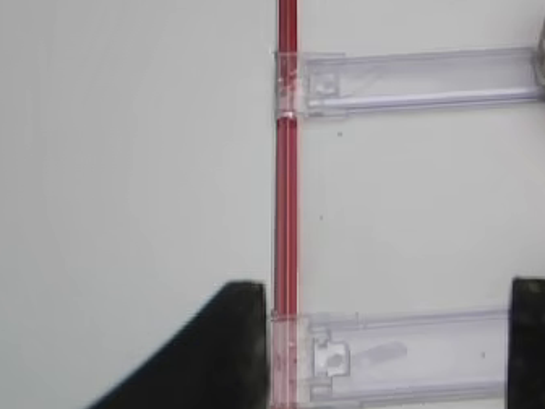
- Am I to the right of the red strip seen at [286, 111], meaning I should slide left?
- yes
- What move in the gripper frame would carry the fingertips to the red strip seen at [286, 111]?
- left: 4.7 cm, down: 5.5 cm and forward: 27.4 cm
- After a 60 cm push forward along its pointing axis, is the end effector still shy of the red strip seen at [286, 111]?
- no
